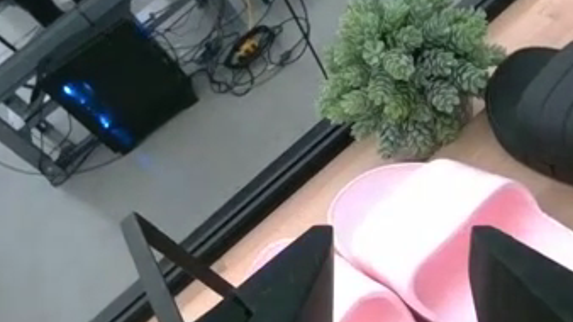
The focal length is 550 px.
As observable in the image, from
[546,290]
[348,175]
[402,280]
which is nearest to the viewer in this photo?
[546,290]

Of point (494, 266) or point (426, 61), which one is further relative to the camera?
point (426, 61)

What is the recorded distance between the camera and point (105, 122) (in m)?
2.586

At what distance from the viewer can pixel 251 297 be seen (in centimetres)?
7.5

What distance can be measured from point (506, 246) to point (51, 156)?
3036mm

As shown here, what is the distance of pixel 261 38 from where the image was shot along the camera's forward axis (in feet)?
8.861

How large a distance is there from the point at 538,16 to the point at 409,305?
352 millimetres

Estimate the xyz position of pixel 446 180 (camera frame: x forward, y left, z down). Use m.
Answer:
(0.335, -0.100, 0.012)

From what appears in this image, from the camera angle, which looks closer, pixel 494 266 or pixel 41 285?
pixel 494 266

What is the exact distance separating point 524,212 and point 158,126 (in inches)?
98.43

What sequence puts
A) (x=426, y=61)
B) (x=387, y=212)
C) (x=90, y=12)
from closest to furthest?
(x=387, y=212), (x=426, y=61), (x=90, y=12)

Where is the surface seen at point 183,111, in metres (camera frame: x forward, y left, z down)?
(2.684, 0.476, -0.237)

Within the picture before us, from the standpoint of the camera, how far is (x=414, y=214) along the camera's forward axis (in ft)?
1.076

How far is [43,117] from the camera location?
2.811m

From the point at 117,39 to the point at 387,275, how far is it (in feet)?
7.605

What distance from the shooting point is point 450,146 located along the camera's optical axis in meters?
0.421

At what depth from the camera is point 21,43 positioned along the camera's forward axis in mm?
2690

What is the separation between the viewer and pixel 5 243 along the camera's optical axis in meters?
2.724

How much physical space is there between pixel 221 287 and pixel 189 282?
5.87 inches

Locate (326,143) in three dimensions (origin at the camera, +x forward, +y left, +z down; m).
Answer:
(0.545, -0.041, -0.018)

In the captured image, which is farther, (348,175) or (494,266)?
(348,175)

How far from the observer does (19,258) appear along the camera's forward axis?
2.569 metres

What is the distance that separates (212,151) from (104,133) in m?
0.592
